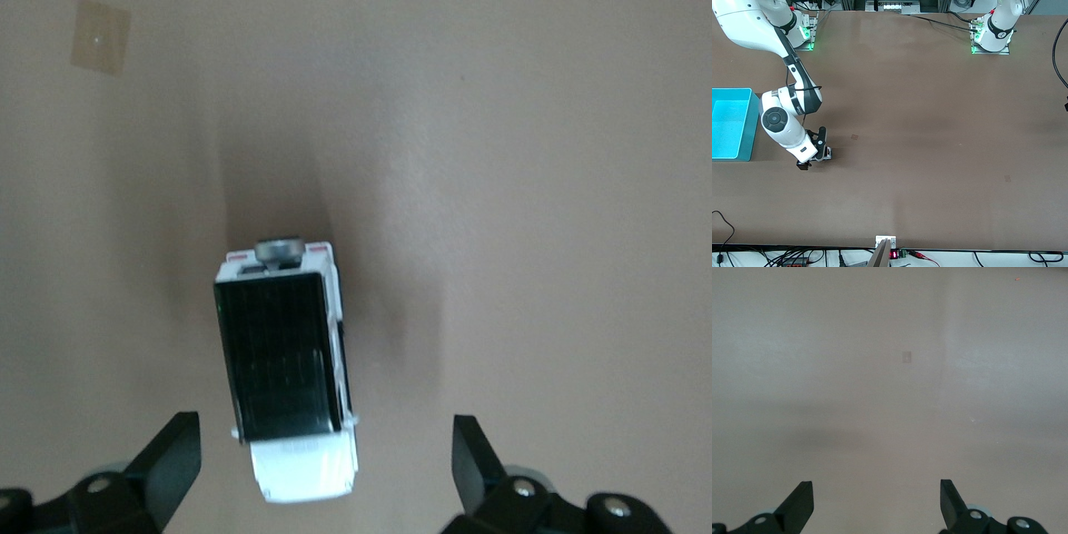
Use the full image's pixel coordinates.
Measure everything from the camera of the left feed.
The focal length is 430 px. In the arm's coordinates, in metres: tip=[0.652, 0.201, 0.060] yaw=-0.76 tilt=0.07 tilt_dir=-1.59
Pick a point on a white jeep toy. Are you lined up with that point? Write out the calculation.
White jeep toy: pixel (286, 373)
Going straight down, the gripper lands at: (330, 404)
Offset right in the image ≈ -0.017 m
Offset up in the image ≈ 0.014 m
Image right, in the arm's axes = (cos(yaw), sin(yaw)) = (cos(-0.76), sin(-0.76)) = (0.725, -0.689)
Image up, in the arm's axes = (-sin(yaw), cos(yaw)) = (0.689, 0.725)
Move = offset right × image right + offset up × image up = -0.017 × (0.725, -0.689) + 0.014 × (0.689, 0.725) = (-0.003, 0.022) m
Goal = tip + move = (0.652, 0.201) + (-0.003, 0.022) = (0.649, 0.223) m
Distance to move = √((-0.003)² + 0.022²) = 0.022 m
Lined up (within 0.02 m)? 0.022 ≥ 0.02, so no
